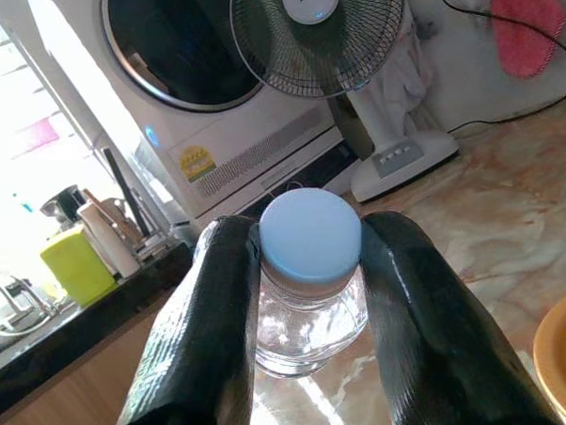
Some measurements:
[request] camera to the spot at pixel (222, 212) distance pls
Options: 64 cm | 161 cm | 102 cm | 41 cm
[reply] 102 cm
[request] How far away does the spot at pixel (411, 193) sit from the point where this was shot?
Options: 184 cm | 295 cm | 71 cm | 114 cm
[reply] 71 cm
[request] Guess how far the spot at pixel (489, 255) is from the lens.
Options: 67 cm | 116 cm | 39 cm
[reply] 39 cm
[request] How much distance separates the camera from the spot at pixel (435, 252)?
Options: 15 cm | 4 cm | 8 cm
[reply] 8 cm
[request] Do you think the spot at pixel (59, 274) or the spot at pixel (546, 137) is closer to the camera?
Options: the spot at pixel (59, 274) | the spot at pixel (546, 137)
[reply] the spot at pixel (546, 137)
